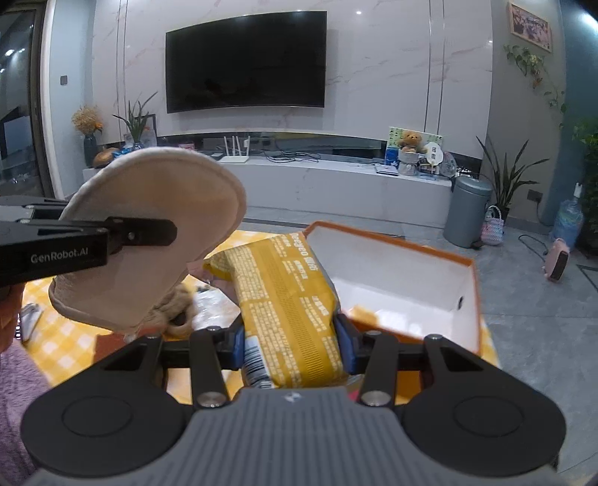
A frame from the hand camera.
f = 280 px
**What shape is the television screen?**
Rectangular.

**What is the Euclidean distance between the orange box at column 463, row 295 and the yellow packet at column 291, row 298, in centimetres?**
39 centimeters.

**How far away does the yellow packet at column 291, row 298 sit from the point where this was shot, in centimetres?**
12 centimeters.

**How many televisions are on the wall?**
One.

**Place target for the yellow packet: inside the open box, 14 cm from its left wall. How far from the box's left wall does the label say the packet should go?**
14 cm.

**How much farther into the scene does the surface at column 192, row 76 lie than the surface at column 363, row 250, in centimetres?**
115 centimeters.

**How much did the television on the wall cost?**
Can't tell from the photo.

